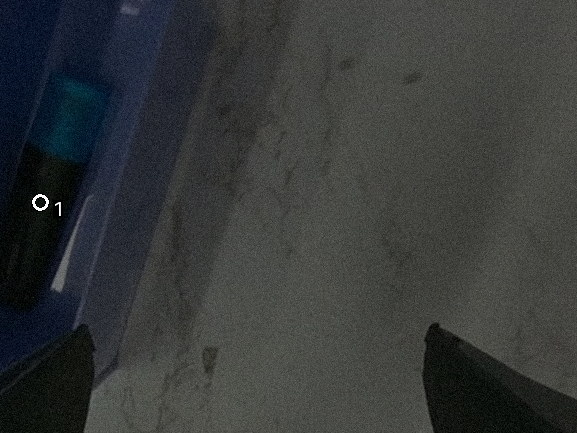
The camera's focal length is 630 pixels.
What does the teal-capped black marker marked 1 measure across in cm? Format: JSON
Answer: {"answer_cm": 2.7}
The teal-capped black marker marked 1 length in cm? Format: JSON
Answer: {"answer_cm": 10.6}
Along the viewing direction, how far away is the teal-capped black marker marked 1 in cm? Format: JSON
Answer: {"answer_cm": 27.1}
